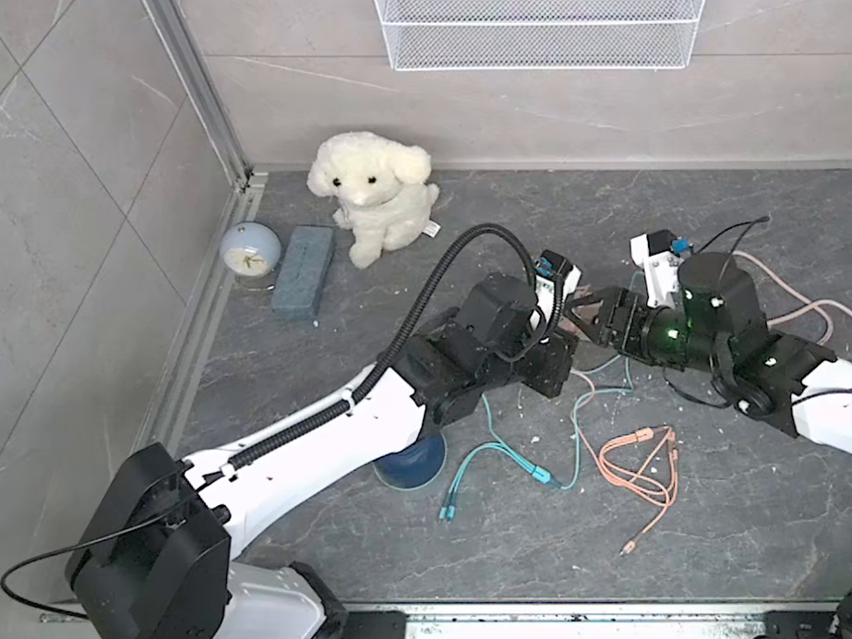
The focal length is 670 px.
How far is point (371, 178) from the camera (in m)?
0.976
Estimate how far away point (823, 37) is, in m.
1.064
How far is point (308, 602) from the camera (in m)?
0.627
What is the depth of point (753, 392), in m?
0.606
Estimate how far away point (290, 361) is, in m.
0.987
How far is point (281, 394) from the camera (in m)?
0.957
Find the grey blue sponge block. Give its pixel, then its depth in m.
(307, 257), 1.067 m
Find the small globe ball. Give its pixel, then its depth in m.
(250, 249), 1.022 m
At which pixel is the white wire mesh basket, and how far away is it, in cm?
(478, 18), 95.6 cm
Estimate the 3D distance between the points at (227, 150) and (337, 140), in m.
0.363
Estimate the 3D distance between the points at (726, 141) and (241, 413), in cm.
91.9
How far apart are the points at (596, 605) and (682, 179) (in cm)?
71.4
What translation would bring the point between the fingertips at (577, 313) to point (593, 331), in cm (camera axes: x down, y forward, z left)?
1.0, -7.7, -1.1
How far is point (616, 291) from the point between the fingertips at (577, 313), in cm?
9.6
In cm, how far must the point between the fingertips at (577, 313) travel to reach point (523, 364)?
13.4
